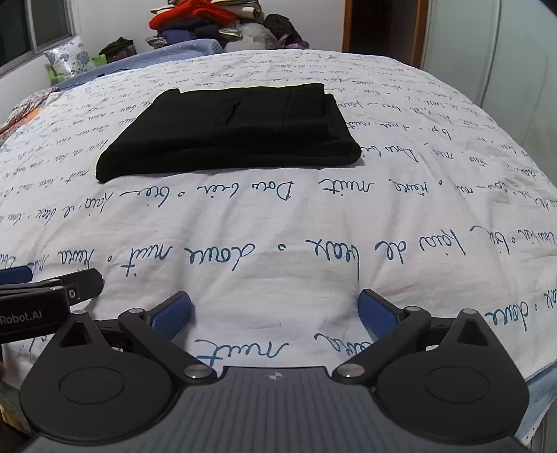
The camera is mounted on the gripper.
The spot at (473,110) or the spot at (157,301): which one is farther away from the camera? Answer in a sentence.
Answer:
That would be the spot at (473,110).
The spot at (260,39) or the spot at (173,120): which one is farther away from the camera? Answer in a sentence.
Answer:
That would be the spot at (260,39).
The spot at (180,305) or the spot at (299,28): which one is farther away from the camera? Answer in a sentence.
Answer:
That would be the spot at (299,28).
Give me the range from the camera to the spot at (156,162). Give it in cm. A rough figure will do. Tell me briefly.
Answer:
Maybe 23 cm.
Tell me the distance between the spot at (299,28) and the spot at (180,305). Give it in cm. A rough figure will do. Tell me briefly.
Answer:
Around 274 cm, point to point.
